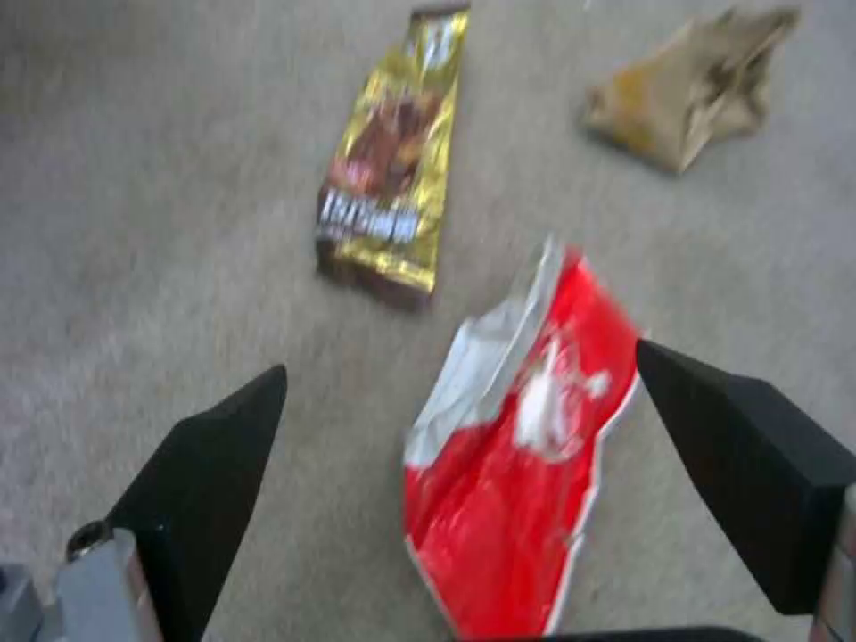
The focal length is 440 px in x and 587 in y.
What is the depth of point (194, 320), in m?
0.232
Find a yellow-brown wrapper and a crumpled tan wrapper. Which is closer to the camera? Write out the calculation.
Yellow-brown wrapper: pixel (392, 179), depth: about 28.3 cm
Crumpled tan wrapper: pixel (695, 85), depth: about 35.2 cm
Depths: 28.3 < 35.2
Closer: yellow-brown wrapper
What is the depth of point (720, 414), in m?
0.094
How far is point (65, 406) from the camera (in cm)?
20.3
